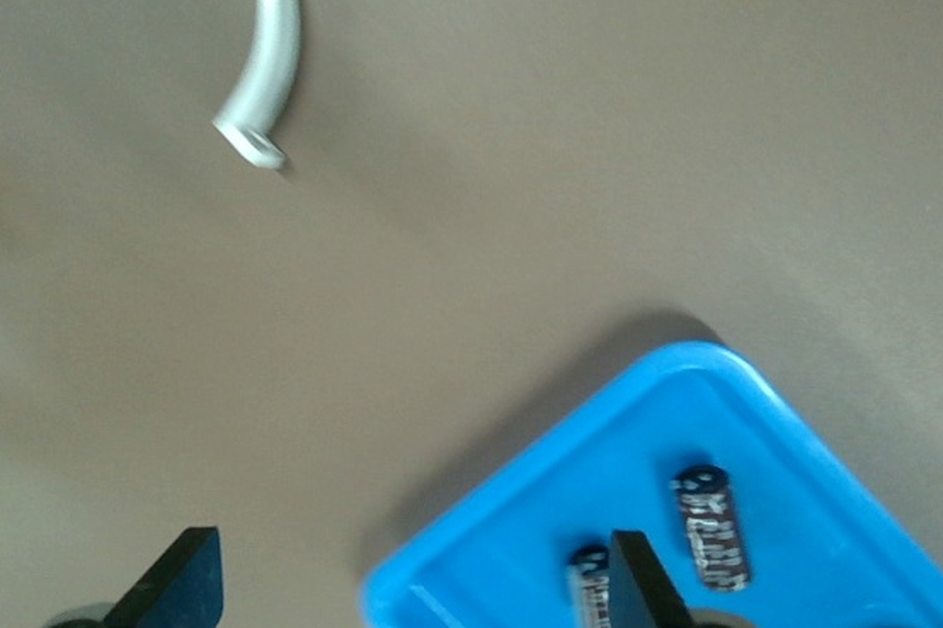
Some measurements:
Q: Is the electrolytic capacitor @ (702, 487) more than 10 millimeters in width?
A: yes
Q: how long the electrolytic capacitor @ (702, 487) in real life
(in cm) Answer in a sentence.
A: From one end to the other, the electrolytic capacitor @ (702, 487) is roughly 6.5 centimeters.
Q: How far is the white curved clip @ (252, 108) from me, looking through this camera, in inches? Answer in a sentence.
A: The estimated depth of the white curved clip @ (252, 108) from the camera is 12.8 inches.
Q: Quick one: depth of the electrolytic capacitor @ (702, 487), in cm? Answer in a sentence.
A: Seen from the camera, the electrolytic capacitor @ (702, 487) lies at a depth of 33.4 centimeters.
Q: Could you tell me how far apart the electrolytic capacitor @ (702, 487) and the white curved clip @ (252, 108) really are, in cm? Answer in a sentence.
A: The estimated distance from the white curved clip @ (252, 108) to the electrolytic capacitor @ (702, 487) is 29.5 centimeters.
